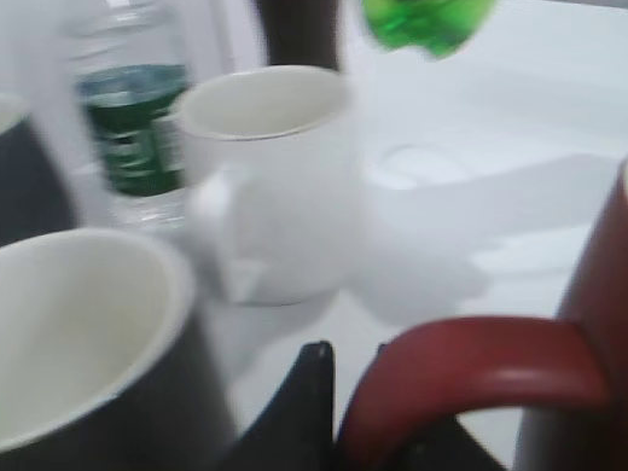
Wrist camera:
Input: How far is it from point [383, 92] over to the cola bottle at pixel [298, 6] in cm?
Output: 14.9
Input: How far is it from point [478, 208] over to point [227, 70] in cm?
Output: 27.8
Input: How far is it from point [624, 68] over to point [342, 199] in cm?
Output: 34.0
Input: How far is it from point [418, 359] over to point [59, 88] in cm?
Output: 39.1
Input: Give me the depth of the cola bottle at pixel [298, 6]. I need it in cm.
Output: 35.6
